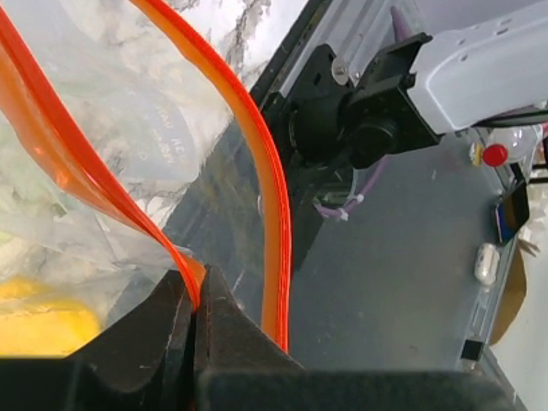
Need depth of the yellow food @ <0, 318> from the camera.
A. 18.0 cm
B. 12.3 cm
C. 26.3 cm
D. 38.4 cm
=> C
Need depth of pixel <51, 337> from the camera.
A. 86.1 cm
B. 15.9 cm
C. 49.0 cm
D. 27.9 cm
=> D
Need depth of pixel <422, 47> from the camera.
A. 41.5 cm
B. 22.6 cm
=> A
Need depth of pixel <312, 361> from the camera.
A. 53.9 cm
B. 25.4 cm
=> A
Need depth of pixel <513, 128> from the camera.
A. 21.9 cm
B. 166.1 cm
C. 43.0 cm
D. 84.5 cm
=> D
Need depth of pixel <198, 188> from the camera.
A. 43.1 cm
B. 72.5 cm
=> A
